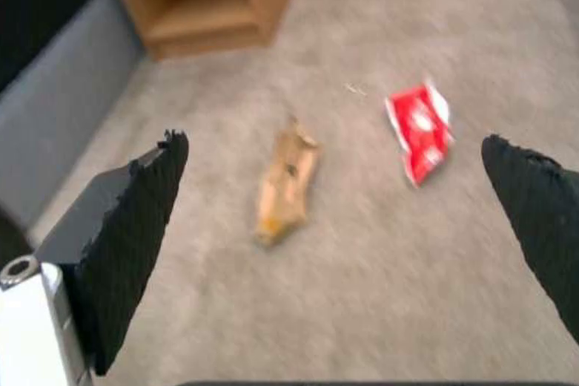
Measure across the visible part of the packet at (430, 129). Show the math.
Physical span ≈ 9.3 cm
Edges: (398, 140), (449, 124)
Span in the image = √((449 - 398)² + (140 - 124)²) = 53 px
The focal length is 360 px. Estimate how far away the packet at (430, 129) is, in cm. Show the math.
Depth = focal length × physical span / span in the image = 360 × 9.3 / 53 = 63.2 cm
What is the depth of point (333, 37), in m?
0.922
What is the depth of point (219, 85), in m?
0.937
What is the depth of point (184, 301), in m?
0.592
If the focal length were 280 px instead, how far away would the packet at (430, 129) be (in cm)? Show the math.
Depth = focal length × physical span / span in the image = 280 × 9.3 / 53 = 49.1 cm
